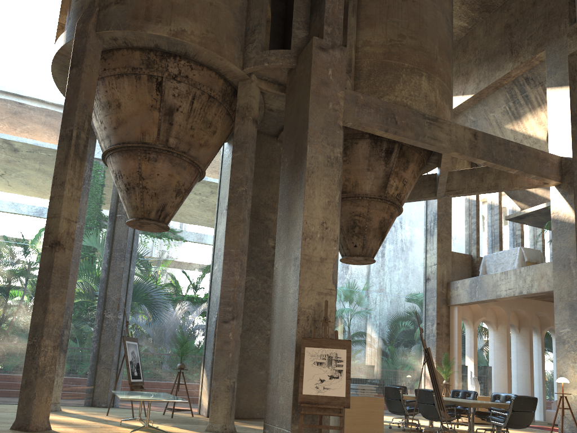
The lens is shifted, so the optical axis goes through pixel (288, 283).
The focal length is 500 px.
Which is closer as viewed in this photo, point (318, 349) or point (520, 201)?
point (318, 349)

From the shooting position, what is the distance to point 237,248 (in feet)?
28.3

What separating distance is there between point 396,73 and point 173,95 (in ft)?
14.8

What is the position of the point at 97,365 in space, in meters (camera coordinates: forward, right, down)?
(11.38, -4.40, 1.87)

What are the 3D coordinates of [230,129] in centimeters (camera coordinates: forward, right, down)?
(1017, -119, -316)

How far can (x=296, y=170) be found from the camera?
807cm

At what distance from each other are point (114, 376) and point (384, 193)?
7.37 meters

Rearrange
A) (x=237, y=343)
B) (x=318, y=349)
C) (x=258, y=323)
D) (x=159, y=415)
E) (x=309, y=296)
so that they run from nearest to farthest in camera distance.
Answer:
1. (x=318, y=349)
2. (x=309, y=296)
3. (x=237, y=343)
4. (x=159, y=415)
5. (x=258, y=323)

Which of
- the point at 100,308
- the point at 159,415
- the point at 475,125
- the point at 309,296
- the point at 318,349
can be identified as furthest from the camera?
the point at 100,308

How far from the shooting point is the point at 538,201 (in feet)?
49.0

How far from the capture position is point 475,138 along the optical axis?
1047 cm

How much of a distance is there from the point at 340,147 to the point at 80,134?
4141mm

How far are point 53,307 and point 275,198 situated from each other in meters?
5.64

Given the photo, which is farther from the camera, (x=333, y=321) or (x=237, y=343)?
(x=237, y=343)

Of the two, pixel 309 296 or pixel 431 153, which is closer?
pixel 309 296

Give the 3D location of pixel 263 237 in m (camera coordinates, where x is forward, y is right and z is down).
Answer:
(11.11, -0.55, -1.03)

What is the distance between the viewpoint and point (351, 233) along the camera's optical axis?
11004mm

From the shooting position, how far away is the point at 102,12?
8.21 m

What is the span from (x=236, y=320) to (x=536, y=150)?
26.0ft

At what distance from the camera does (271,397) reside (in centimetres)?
781

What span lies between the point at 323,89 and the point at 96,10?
13.1 feet

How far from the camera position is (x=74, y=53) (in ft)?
26.5

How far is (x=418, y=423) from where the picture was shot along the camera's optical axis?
1134 cm
